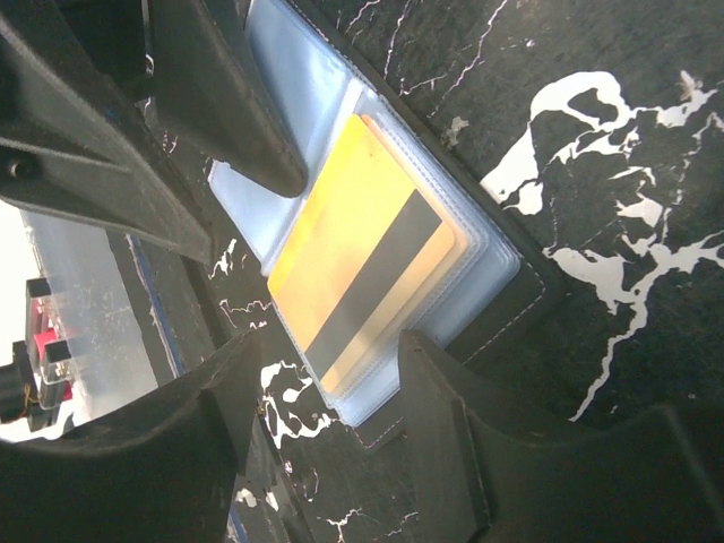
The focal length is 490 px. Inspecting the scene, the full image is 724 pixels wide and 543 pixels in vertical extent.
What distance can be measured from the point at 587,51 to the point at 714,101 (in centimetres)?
2.7

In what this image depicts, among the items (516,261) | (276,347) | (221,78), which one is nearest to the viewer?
(516,261)

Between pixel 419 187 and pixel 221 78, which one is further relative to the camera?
pixel 221 78

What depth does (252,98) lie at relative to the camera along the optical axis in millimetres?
171

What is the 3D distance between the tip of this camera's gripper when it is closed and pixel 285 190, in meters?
0.062

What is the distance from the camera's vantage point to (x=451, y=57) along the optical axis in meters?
0.133

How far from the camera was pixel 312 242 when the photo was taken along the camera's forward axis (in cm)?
17.7

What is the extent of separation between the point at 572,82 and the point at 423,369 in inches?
2.83

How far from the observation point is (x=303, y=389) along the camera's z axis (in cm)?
22.0

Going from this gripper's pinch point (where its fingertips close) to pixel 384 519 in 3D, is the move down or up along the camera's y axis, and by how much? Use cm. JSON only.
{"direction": "down", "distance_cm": 7.7}

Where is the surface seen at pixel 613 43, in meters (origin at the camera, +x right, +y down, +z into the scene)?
(0.052, -0.047, 0.104)

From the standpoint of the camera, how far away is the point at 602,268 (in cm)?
11.4

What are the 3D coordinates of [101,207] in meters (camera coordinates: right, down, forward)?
(-0.087, -0.021, 0.158)

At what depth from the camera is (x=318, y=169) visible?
170mm

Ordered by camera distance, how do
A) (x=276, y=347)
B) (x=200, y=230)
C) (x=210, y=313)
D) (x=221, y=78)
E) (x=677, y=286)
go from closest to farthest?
(x=677, y=286) → (x=200, y=230) → (x=221, y=78) → (x=276, y=347) → (x=210, y=313)

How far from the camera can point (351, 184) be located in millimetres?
157

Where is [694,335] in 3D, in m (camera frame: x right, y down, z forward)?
(0.068, 0.013, 0.103)

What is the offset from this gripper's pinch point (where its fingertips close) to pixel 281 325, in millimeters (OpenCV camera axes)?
(-28, 4, 76)

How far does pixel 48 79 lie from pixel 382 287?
4.29 inches

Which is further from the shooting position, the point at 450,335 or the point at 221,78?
the point at 221,78

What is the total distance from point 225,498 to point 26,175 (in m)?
0.129

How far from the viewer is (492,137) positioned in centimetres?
12.8

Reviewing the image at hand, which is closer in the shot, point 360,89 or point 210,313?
point 360,89

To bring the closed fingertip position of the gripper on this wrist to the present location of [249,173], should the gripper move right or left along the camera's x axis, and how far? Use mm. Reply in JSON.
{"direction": "left", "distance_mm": 33}

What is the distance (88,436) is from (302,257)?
0.122m

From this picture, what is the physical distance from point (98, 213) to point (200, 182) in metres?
0.105

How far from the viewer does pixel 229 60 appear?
16.7cm
